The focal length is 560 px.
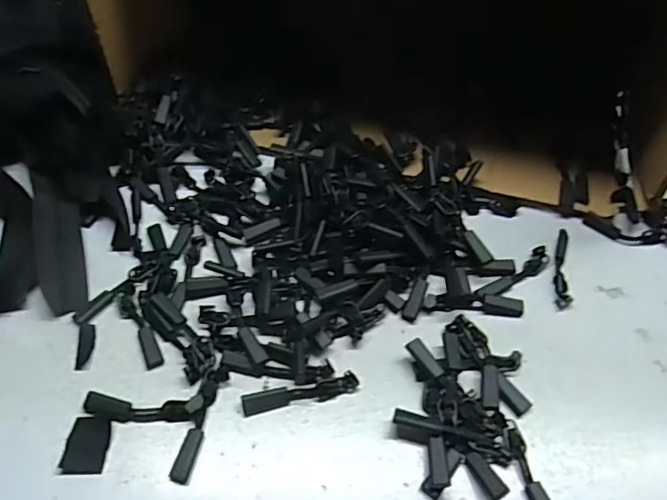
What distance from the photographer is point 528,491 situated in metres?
0.257

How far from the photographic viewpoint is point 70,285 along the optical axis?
1.046 ft

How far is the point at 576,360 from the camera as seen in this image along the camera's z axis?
0.994 ft

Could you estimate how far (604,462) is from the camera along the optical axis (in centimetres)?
26.9

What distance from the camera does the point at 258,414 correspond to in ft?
0.922

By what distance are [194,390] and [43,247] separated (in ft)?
0.416

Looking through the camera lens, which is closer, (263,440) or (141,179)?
(263,440)

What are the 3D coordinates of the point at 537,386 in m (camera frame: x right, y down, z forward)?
(0.107, 0.071, 0.294)

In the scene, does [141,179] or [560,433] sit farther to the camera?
[141,179]

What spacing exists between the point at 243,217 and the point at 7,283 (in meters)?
0.137

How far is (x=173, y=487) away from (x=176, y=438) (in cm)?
2.2

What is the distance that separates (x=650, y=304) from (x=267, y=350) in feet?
0.730

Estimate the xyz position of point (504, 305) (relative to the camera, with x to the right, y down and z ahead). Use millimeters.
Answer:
(97, 32, 319)

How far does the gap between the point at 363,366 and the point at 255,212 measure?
12.1cm

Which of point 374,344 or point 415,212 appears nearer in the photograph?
point 374,344

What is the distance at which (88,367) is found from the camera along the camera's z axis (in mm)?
295

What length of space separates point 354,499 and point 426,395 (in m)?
0.063

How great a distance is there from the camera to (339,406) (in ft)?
0.931

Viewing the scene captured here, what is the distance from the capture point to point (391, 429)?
276 millimetres

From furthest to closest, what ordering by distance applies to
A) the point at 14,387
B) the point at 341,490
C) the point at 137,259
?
the point at 137,259 → the point at 14,387 → the point at 341,490

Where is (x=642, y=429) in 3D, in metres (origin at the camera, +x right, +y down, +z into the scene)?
(0.153, 0.089, 0.279)

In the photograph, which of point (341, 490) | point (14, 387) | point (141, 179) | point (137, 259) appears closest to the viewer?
point (341, 490)

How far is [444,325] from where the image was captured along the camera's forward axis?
313 millimetres
